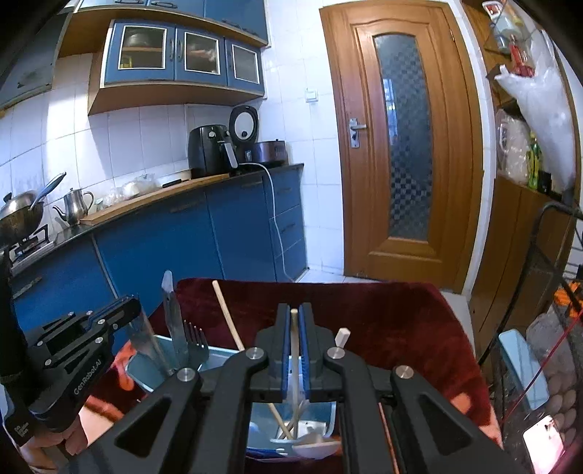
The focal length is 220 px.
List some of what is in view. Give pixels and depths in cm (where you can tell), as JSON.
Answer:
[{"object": "red cloth", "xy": [383, 320], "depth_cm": 32.8}, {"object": "blue holder", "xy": [313, 427]}]

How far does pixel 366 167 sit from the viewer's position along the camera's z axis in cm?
117.3

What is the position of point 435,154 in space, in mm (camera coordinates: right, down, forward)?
(783, -537, 945)

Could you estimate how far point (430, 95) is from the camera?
2.632 ft

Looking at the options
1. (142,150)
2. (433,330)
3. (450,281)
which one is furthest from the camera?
(450,281)

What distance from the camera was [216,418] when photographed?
47mm

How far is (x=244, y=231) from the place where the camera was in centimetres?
104.3

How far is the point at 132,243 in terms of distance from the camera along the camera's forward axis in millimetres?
570

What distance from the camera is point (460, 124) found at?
789 mm

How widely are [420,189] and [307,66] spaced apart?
103.3 centimetres

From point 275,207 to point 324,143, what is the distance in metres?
0.512

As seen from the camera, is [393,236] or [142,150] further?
[393,236]

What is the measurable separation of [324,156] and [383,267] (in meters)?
0.799

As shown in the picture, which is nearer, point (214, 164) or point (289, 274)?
point (214, 164)

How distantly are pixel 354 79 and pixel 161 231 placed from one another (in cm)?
125.1

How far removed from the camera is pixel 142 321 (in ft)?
0.574

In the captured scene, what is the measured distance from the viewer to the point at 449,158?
2.990ft

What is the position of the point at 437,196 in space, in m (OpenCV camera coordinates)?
(0.818, -0.318, 1.037)
